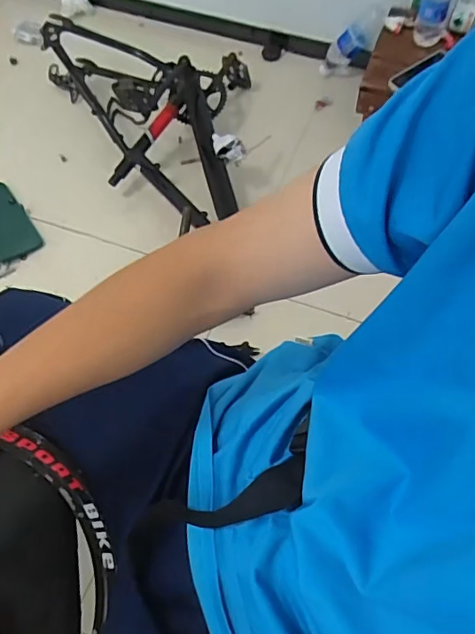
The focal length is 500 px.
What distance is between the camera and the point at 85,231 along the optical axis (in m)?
1.324

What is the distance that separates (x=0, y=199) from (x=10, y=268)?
0.209 m

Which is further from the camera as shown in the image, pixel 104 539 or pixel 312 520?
pixel 104 539

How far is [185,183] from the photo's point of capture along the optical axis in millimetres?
1360

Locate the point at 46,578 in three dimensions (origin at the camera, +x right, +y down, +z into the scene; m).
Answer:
(-0.207, 0.286, 0.515)

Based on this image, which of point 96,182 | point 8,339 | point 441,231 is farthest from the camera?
point 96,182

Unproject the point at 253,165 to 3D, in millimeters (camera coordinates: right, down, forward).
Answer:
(47, -377, 1377)

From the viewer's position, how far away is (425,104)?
0.255 m

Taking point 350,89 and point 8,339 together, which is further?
point 350,89

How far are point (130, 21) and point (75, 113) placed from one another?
410 mm

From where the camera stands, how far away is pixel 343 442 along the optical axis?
332 mm

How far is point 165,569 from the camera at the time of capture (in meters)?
0.423

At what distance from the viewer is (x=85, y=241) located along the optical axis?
4.302 ft

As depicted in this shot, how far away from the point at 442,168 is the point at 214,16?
157.3 cm

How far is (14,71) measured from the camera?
1.578m

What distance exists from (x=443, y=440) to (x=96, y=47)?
139.2cm

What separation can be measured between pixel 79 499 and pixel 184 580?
18.1 centimetres

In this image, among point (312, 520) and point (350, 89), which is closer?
point (312, 520)

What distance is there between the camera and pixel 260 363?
0.528 m

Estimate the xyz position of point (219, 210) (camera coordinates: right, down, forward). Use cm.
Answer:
(-4.3, -26.3, 137.1)

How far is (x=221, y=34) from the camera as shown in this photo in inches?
65.15

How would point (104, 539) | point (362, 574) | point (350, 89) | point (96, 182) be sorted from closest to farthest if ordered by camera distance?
1. point (362, 574)
2. point (104, 539)
3. point (96, 182)
4. point (350, 89)

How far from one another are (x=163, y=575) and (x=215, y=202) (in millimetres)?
1071
